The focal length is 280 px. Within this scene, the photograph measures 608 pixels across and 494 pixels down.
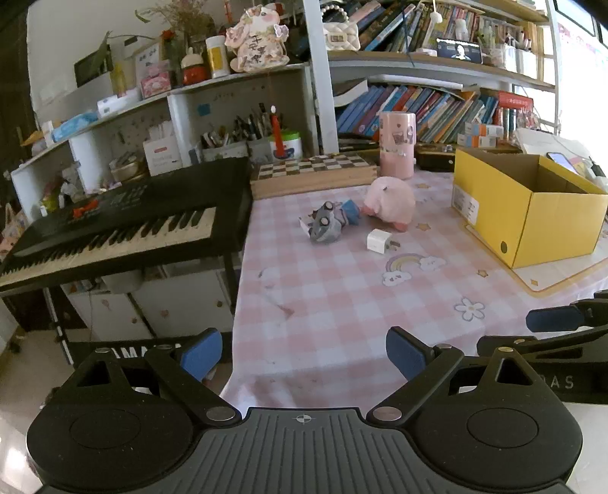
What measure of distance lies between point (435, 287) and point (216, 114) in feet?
3.01

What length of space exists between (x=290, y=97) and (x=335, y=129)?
30.0cm

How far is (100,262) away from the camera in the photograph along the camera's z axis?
0.49 meters

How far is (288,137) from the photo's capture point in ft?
2.49

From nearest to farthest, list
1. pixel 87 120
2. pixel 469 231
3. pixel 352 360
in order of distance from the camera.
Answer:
pixel 352 360, pixel 469 231, pixel 87 120

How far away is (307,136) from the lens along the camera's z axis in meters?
0.85

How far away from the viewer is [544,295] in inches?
10.88

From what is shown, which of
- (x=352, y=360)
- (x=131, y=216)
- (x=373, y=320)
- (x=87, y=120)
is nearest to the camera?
(x=352, y=360)

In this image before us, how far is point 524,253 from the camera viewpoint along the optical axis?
1.026 ft

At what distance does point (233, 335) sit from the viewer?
11.94 inches

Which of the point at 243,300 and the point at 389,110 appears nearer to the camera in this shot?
the point at 243,300

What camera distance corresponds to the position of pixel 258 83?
0.83 m

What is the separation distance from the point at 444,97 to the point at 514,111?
34.0cm

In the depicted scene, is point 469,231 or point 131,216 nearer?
point 469,231

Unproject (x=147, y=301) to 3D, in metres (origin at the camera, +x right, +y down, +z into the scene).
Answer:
(-0.640, 0.162, 1.015)

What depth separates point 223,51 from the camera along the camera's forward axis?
58.2 centimetres

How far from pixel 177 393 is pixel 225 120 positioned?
101.2 cm

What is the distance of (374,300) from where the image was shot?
1.062ft

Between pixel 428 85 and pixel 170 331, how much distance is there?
1.36 m

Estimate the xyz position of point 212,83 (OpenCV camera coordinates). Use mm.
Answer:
(-259, -498, 650)

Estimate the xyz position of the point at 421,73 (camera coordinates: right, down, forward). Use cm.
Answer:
(38.9, -63.2, 74.1)

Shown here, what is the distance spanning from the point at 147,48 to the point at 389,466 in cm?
113.0

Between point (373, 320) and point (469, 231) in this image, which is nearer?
point (373, 320)
